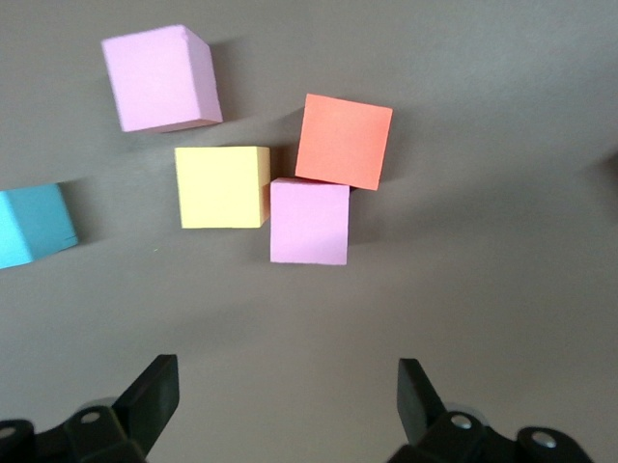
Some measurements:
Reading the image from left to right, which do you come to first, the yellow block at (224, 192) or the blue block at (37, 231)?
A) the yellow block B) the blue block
B
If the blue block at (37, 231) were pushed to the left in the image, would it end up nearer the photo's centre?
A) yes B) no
B
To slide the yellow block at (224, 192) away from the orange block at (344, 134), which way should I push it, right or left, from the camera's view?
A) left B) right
A
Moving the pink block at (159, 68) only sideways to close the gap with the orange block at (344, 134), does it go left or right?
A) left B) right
B
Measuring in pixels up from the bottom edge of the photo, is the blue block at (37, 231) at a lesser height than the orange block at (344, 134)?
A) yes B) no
A
